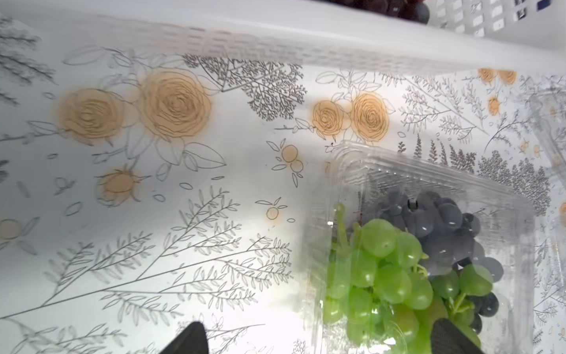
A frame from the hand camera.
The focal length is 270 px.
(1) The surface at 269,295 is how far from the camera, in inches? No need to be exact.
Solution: roughly 7 inches
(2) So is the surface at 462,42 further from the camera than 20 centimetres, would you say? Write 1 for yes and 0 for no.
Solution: 0
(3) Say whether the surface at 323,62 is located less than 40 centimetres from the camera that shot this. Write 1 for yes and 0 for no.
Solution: 1
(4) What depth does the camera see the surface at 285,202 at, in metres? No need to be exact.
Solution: roughly 0.19 metres
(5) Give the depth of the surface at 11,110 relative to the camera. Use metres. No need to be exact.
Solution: roughly 0.15 metres
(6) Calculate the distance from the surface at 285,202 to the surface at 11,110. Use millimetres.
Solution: roughly 151 millimetres
